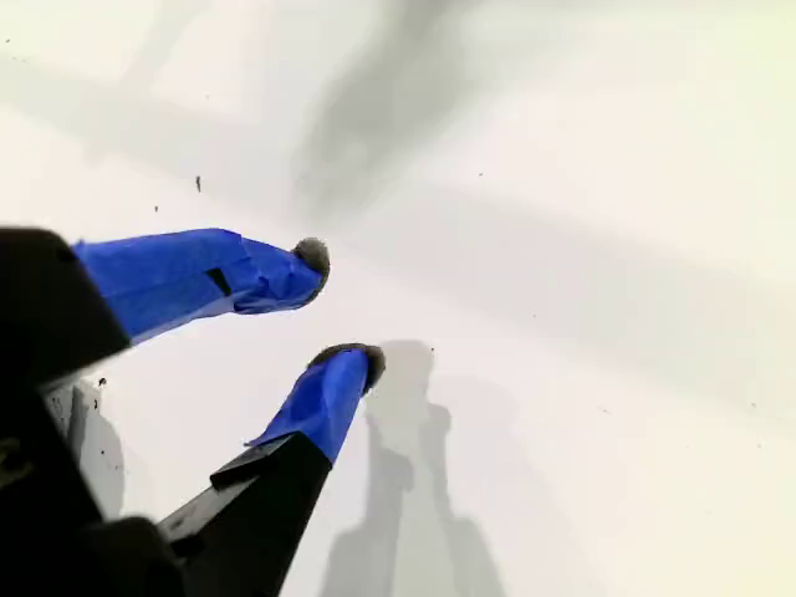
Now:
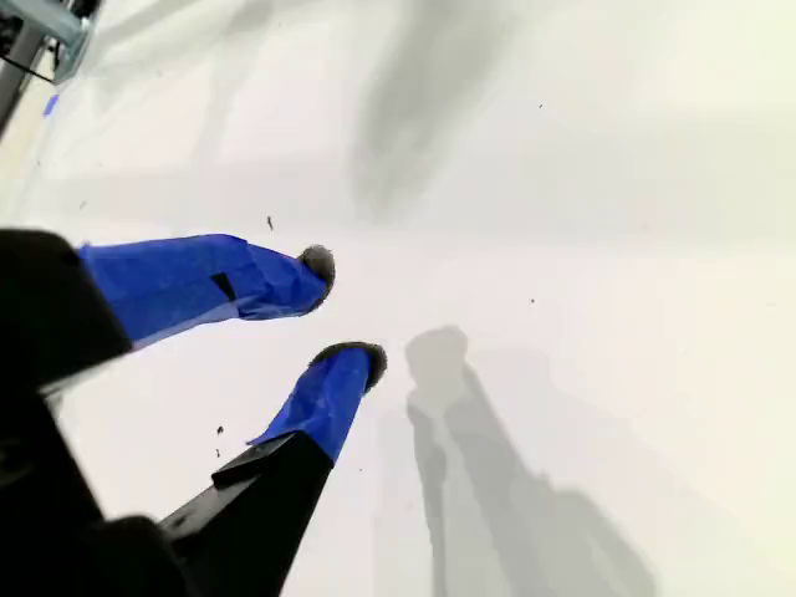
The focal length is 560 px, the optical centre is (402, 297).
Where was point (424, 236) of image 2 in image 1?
[360, 254]
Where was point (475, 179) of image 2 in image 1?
[417, 216]
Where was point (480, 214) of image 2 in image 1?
[415, 251]
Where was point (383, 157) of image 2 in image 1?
[335, 161]
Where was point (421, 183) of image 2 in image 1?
[366, 201]
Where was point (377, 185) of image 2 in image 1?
[323, 188]
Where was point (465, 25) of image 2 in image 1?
[438, 61]
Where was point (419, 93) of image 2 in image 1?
[382, 111]
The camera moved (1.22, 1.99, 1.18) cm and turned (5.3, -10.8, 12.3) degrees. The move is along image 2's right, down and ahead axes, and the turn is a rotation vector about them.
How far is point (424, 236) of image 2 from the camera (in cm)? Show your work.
In image 1: (360, 254)
Lens distortion: small
Corrected for the turn = (360, 254) rotated by (-5.3, 10.8, -12.3) degrees = (462, 304)
Parallax in y = 304 − 236 = 68 px
Pixels from centre = 304 − 297 = 7 px
Depth = (focal length × move down − pixels from centre × move ahead) ÷ parallax = (560 × 1.99 − 7 × 1.18) ÷ 68 = (1114.4 − 8.26) ÷ 68 = 1106.14 ÷ 68 = 16.3 cm
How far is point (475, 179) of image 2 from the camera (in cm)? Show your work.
In image 1: (417, 216)
Lens distortion: small
Corrected for the turn = (417, 216) rotated by (-5.3, 10.8, -12.3) degrees = (511, 254)
Parallax in y = 254 − 179 = 75 px
Pixels from centre = 254 − 297 = -43 px
Depth = (focal length × move down − pixels from centre × move ahead) ÷ parallax = (560 × 1.99 − (-43) × 1.18) ÷ 75 = (1114.4 − (-50.74)) ÷ 75 = 1165.14 ÷ 75 = 15.5 cm
